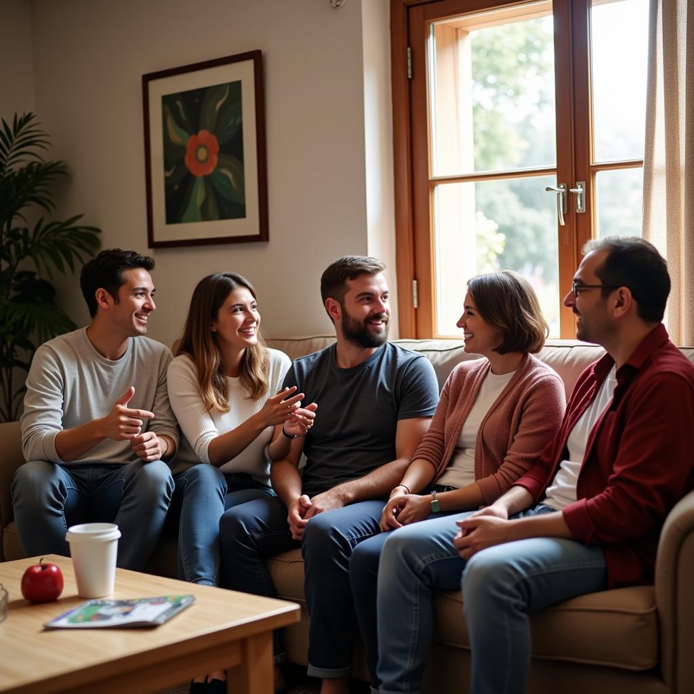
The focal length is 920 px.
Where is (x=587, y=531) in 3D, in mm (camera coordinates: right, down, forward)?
(510, 389, 1954)

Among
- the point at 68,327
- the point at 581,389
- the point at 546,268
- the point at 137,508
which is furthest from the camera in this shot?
the point at 68,327

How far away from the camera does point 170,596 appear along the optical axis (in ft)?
5.94

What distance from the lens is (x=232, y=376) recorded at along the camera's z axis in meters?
3.04

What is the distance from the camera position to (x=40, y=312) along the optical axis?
163 inches

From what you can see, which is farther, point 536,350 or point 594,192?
point 594,192

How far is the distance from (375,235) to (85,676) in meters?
2.27

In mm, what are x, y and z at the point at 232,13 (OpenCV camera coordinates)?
(-478, -1385, 3838)

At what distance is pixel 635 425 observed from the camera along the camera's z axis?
1.93 metres

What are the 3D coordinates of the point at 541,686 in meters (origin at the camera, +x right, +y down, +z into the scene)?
(0.42, 0.73, 1.97)

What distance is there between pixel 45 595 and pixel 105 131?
299 centimetres

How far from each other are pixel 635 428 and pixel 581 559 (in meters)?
0.30

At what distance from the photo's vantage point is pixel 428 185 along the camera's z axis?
3.51 meters

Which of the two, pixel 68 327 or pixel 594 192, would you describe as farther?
pixel 68 327

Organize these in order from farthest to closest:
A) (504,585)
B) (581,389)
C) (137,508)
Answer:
(137,508)
(581,389)
(504,585)

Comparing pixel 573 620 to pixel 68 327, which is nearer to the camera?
pixel 573 620

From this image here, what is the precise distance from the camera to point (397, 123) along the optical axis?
139 inches

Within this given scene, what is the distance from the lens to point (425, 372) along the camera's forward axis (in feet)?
8.96

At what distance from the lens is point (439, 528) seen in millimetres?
2158

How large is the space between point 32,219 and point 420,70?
2269 mm

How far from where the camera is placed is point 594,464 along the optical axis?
2.07m

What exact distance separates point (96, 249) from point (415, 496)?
263 centimetres

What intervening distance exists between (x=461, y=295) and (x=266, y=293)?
32.8 inches
